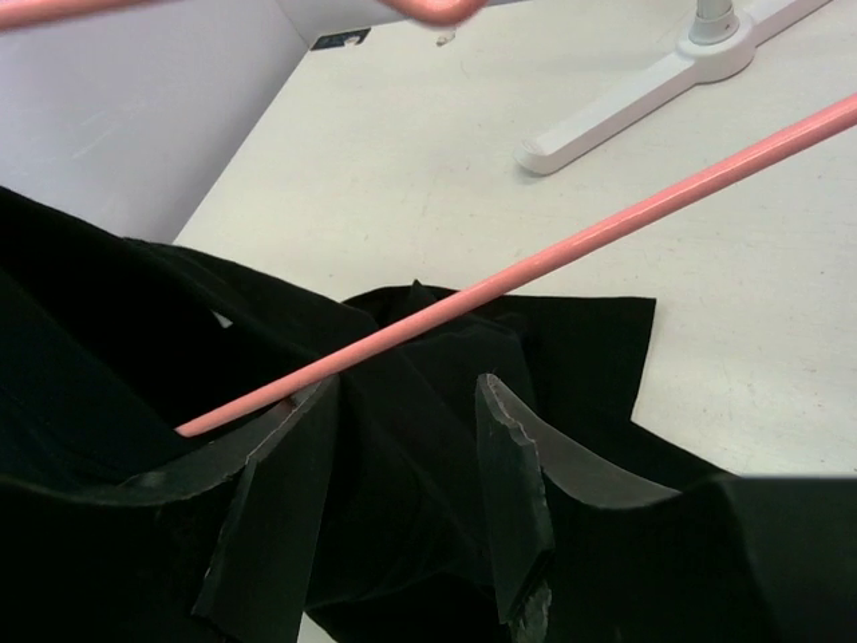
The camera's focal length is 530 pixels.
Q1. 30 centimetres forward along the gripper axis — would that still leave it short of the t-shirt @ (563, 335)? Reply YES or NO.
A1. NO.

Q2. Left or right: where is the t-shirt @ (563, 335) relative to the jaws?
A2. Right.

